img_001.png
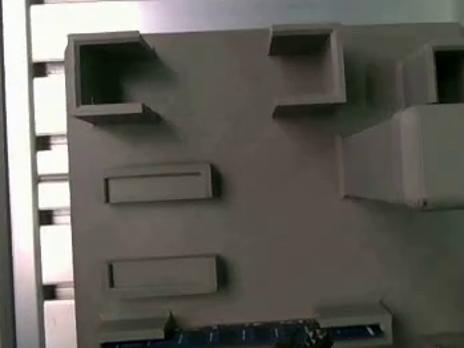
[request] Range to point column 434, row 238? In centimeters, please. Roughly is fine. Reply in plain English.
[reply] Judging by eye, point column 434, row 238 is 28 centimeters from the camera.
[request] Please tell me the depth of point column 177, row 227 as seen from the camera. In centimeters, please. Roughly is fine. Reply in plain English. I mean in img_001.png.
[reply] The estimated depth of point column 177, row 227 from the camera is 28 centimeters.
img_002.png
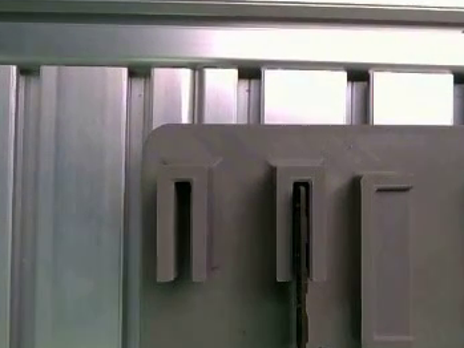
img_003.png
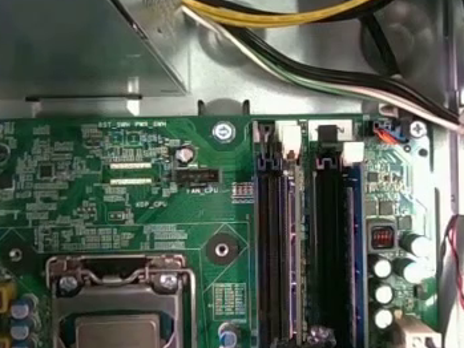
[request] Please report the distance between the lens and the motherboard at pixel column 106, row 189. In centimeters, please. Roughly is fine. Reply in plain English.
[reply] In this image, the depth of the motherboard at pixel column 106, row 189 is roughly 20 centimeters.
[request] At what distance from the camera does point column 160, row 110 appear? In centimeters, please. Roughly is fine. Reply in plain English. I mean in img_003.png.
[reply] The camera depth at point column 160, row 110 is 20 centimeters.
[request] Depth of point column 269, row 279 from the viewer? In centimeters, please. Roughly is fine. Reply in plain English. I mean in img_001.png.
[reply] The distance between the camera and point column 269, row 279 comes out to 28 centimeters.
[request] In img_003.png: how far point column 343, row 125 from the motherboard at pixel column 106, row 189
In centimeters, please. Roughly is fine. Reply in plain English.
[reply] The real-world distance between point column 343, row 125 and the motherboard at pixel column 106, row 189 is approximately 9 centimeters.
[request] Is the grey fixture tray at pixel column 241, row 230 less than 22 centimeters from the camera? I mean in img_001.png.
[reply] No.
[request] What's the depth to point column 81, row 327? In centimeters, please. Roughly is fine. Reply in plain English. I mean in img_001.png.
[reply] The camera sees point column 81, row 327 at a depth of 28 centimeters.
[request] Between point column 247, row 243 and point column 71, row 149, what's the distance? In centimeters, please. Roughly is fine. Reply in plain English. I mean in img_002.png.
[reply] The vector from point column 247, row 243 to point column 71, row 149 has a length of 7 centimeters.
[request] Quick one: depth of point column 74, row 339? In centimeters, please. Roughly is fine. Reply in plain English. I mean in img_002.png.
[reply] The camera sees point column 74, row 339 at a depth of 19 centimeters.
